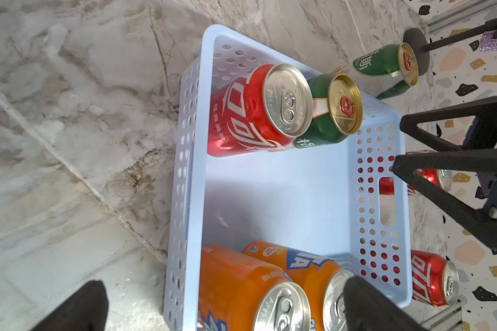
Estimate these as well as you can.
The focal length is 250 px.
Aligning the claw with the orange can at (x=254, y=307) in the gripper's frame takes 0.019 metres right and 0.068 metres down.
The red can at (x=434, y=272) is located 0.374 metres from the end effector's fingertips.
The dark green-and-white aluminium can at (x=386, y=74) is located 0.329 metres from the end effector's fingertips.
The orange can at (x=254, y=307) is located 0.080 metres from the end effector's fingertips.
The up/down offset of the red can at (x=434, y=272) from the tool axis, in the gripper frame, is 0.192 metres down.
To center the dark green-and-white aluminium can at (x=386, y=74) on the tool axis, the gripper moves 0.204 metres right and 0.029 metres up.
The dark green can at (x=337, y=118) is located 0.180 metres from the end effector's fingertips.
